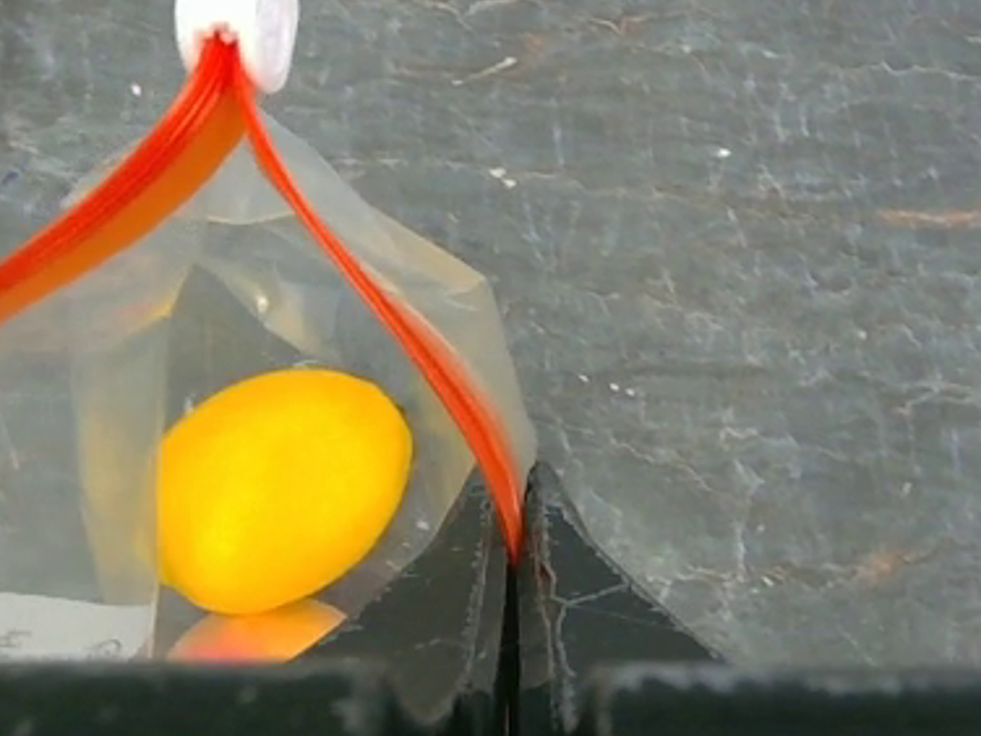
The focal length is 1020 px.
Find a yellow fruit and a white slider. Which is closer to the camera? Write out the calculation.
Yellow fruit: pixel (280, 484), depth: about 30.4 cm
White slider: pixel (246, 1), depth: about 11.2 cm
Compare the depths: 11.2 < 30.4
Closer: white slider
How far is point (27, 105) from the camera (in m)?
0.43
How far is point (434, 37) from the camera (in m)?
0.48
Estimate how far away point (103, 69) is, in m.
0.44
